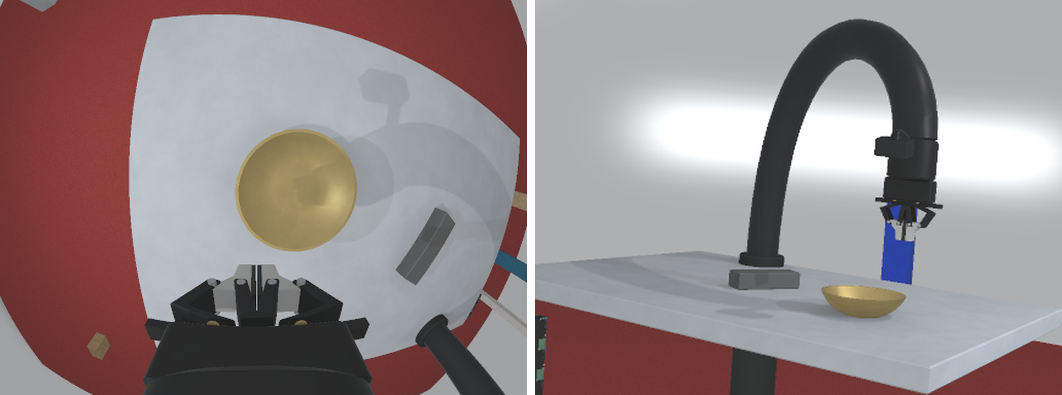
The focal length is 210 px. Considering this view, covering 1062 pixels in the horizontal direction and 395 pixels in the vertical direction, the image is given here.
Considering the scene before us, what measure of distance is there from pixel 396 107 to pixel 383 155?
0.214 feet

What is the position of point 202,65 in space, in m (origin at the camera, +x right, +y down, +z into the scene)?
(-0.066, -0.142, 0.192)

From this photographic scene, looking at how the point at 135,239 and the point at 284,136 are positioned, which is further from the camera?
the point at 135,239

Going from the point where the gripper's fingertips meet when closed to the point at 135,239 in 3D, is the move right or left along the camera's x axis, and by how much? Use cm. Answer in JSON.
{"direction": "left", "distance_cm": 15.6}

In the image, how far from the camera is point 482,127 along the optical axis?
221mm

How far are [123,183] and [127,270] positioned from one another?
61.8 centimetres

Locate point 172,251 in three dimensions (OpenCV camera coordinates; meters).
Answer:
(-0.110, 0.065, 0.236)

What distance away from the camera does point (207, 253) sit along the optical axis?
239mm

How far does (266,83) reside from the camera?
201 millimetres

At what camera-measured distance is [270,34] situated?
18.7 centimetres

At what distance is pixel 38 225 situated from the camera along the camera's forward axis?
1.109 m

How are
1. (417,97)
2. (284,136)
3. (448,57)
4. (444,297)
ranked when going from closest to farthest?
(284,136), (417,97), (444,297), (448,57)

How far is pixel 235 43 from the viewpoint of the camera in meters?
0.188

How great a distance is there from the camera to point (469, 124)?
21.8 centimetres

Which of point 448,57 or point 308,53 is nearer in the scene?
point 308,53

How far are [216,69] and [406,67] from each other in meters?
0.239

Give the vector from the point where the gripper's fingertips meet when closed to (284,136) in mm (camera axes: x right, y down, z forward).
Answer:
(24, -104, 61)

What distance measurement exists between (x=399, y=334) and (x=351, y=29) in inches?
59.08

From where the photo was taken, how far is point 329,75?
0.201m

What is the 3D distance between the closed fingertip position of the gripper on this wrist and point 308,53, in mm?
225

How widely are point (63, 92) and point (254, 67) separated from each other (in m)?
1.717

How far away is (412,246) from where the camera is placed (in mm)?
253

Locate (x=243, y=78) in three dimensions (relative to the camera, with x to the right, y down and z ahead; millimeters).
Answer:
(-21, -124, 198)

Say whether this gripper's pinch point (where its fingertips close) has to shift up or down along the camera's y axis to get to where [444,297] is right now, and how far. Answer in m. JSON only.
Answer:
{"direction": "down", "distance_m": 0.160}

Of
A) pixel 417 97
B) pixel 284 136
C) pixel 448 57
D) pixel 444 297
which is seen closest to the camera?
pixel 284 136

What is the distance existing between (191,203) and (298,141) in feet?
0.424
